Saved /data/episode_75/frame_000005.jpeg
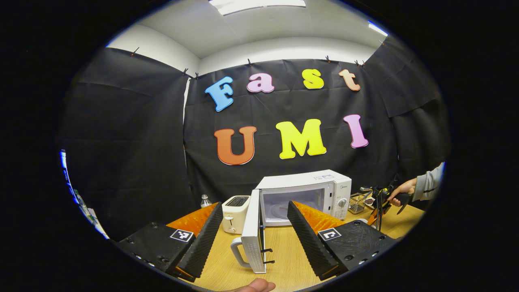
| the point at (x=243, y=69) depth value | 102.6cm |
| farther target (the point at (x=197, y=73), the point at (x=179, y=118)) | the point at (x=197, y=73) |
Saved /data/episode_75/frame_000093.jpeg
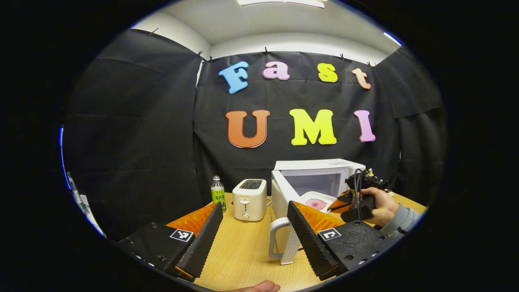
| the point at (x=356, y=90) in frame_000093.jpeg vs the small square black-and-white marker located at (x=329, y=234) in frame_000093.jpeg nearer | the small square black-and-white marker located at (x=329, y=234) in frame_000093.jpeg |
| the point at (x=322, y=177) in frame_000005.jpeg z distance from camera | 55.5cm |
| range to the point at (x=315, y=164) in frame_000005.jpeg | 86.4cm |
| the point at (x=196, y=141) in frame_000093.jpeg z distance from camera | 95.8cm |
